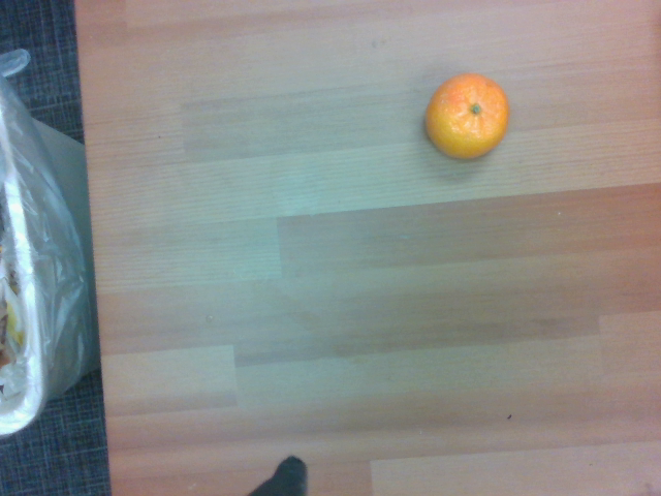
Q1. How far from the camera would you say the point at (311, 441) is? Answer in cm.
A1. 44.6 centimetres

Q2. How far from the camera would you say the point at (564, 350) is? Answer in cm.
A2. 44.3 centimetres

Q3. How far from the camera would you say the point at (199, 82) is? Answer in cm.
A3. 46.1 centimetres

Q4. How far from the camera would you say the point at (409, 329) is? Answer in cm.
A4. 44.8 centimetres

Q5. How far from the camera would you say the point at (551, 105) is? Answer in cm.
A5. 45.0 centimetres

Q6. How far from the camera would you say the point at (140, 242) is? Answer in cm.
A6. 45.7 centimetres

